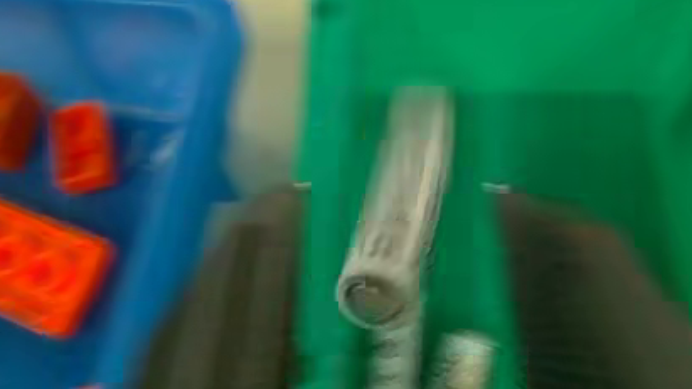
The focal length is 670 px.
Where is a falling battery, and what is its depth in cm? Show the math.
Location: (398, 207)
Endpoints: (364, 198), (436, 215)
Size in pixels = sqrt((436 - 364)^2 + (215 - 198)^2) = 74 px
Actual size: about 2.1 cm
Depth = focal length * actual size / size in pixels = 670 * 2.1 / 74 = 19.0 cm
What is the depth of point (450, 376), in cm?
18.9
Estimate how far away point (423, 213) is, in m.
0.18
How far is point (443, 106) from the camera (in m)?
0.21
